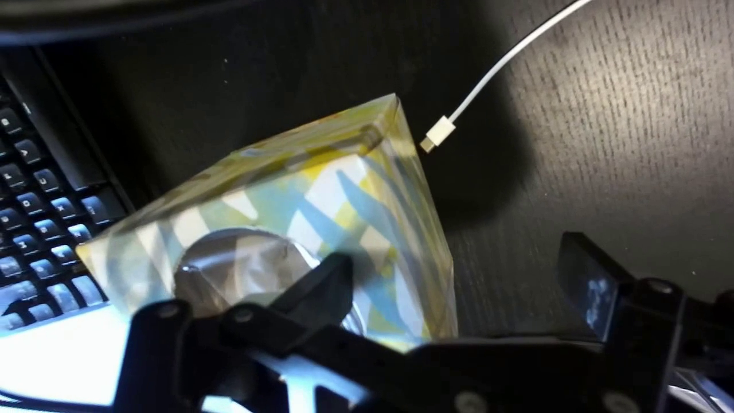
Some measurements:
Looking through the camera, point (360,396) is about 83 millimetres away.
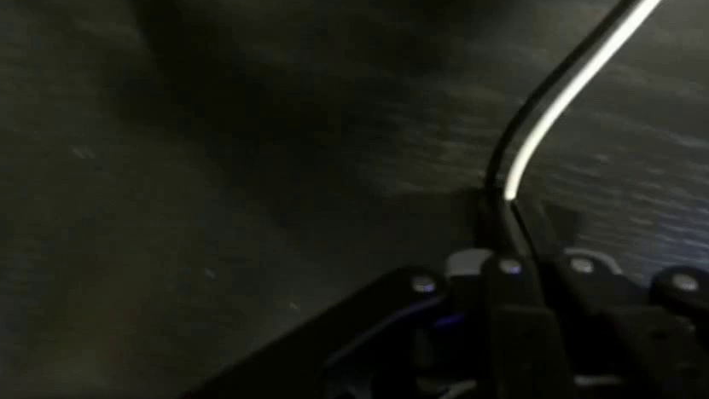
Looking through the camera, point (44,225) is about 183 millimetres away.
